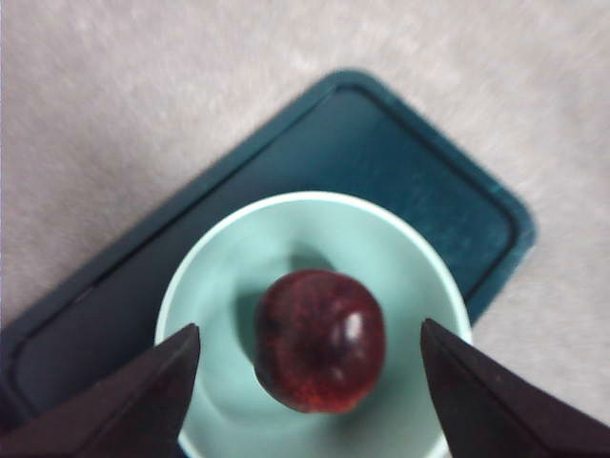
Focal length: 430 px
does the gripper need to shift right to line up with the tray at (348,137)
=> yes
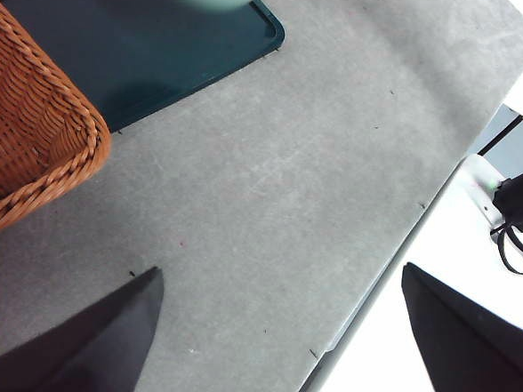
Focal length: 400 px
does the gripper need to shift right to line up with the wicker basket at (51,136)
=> no
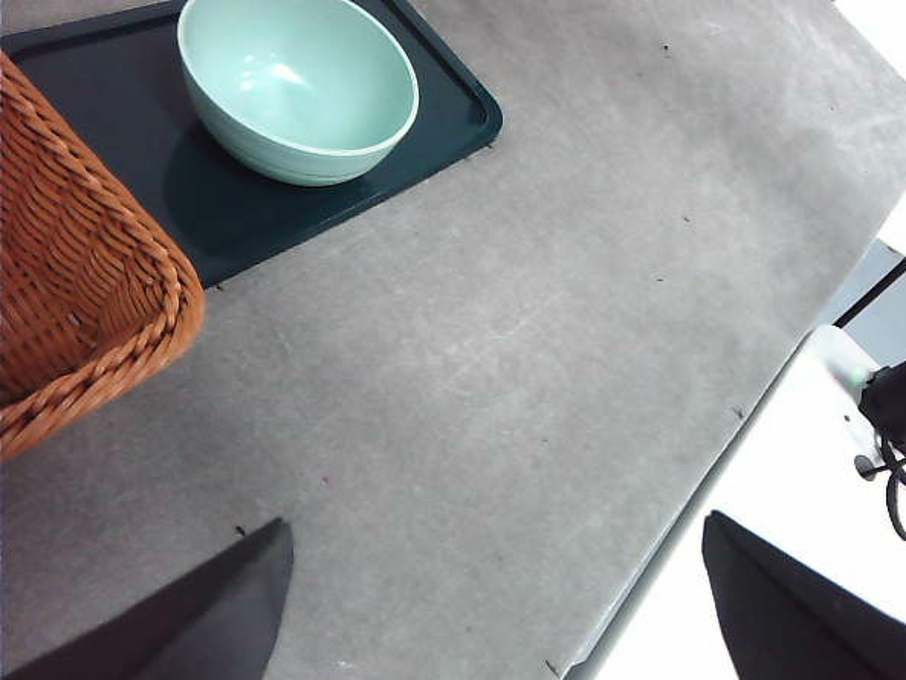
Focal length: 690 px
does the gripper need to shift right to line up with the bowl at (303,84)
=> no
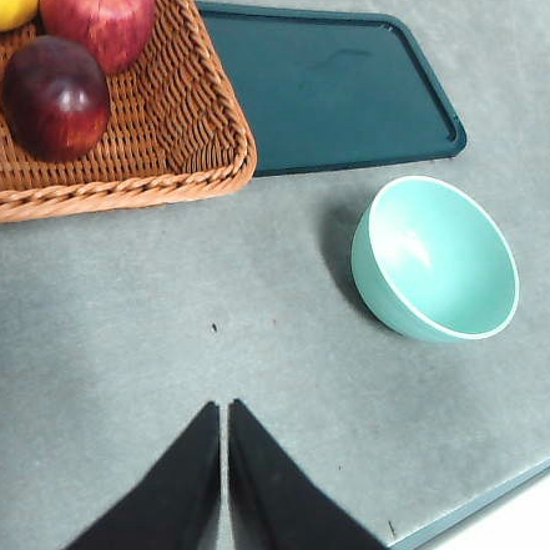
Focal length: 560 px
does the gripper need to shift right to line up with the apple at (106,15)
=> no
